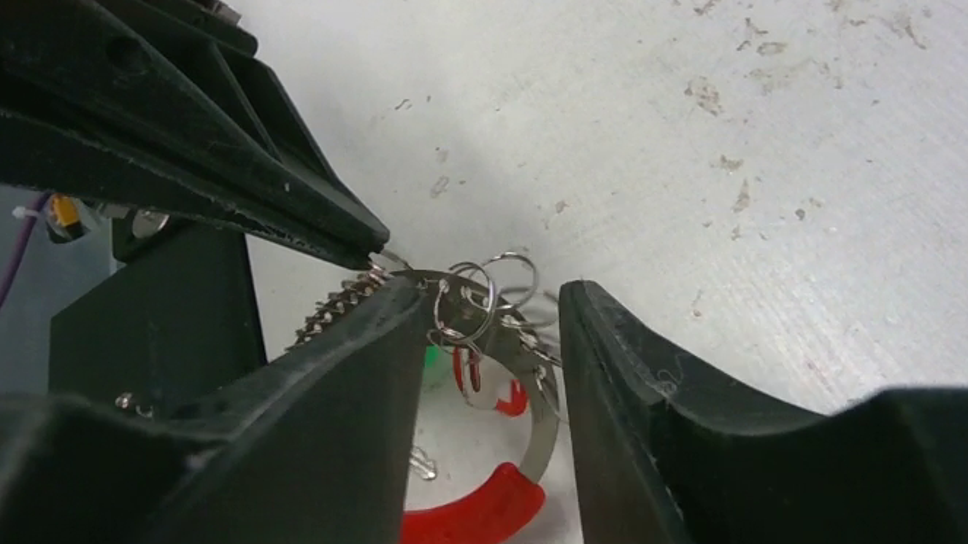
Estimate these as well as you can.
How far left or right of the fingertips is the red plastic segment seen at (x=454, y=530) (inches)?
left 0.5

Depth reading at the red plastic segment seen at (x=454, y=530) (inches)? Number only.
7.7

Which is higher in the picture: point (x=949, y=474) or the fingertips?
the fingertips

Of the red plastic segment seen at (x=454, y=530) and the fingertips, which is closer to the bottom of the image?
the red plastic segment seen at (x=454, y=530)

